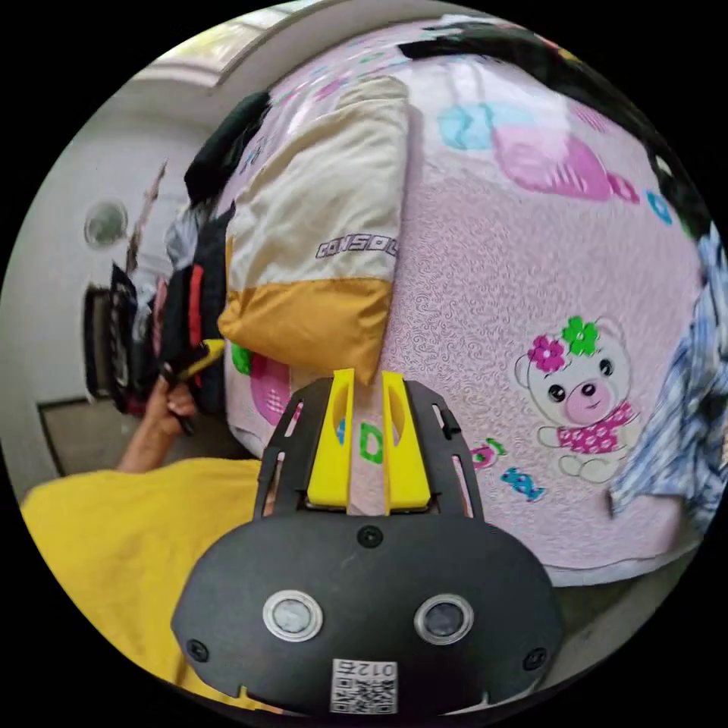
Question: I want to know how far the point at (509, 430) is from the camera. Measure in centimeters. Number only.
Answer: 14.6

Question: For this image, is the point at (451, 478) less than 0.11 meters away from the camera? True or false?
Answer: True.

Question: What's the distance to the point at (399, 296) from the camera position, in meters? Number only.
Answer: 0.196

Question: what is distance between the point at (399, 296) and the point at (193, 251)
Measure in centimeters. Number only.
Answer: 95.2

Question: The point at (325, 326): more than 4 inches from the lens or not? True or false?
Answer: True.

